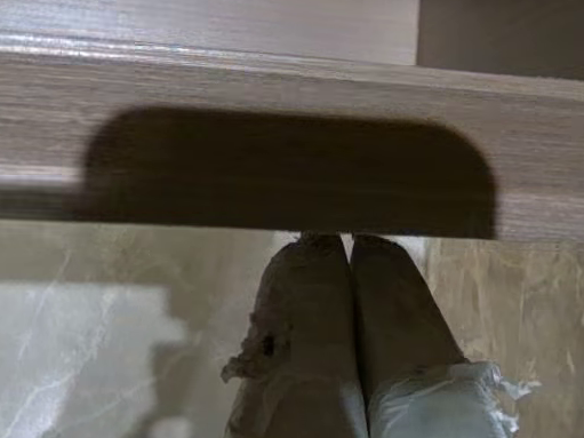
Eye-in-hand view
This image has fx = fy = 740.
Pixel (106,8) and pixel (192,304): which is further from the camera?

pixel (192,304)

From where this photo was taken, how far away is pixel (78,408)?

20.2 inches

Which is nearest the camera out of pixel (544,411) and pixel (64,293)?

pixel (544,411)

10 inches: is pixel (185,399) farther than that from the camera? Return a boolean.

true

